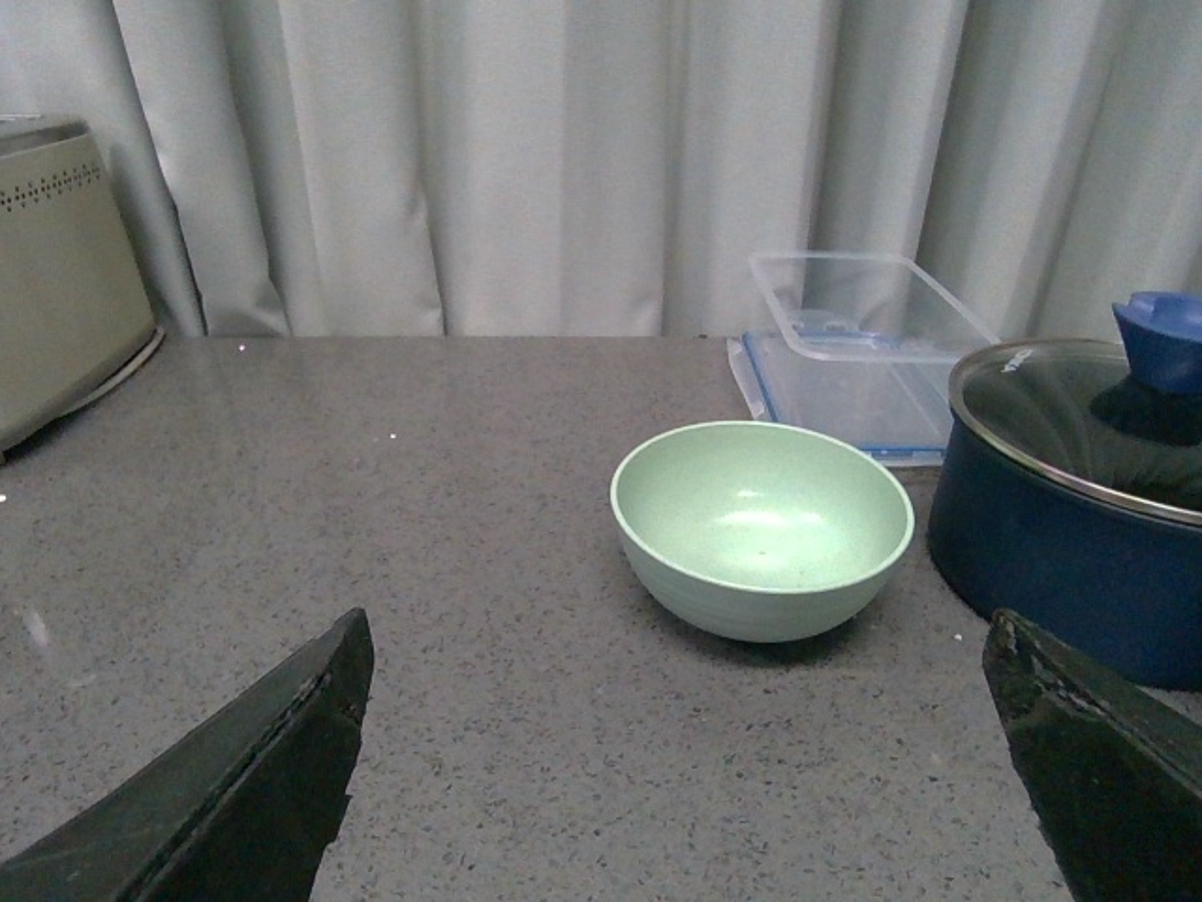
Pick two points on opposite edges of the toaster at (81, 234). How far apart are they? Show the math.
Physical span ≈ 21.4 cm
Endpoints: (81, 121), (81, 404)
Span in the image = 404 - 121 = 283 px
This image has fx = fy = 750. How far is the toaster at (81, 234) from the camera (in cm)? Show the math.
Distance from the camera = focal length · physical span / span in the image = 750 · 21.4 / 283 = 56.7 cm
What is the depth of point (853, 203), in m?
0.640
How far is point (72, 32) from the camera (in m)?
0.541
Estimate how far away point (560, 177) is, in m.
0.594
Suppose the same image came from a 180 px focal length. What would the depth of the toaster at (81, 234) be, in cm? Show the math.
Distance from the camera = focal length · physical span / span in the image = 180 · 21.4 / 283 = 13.6 cm
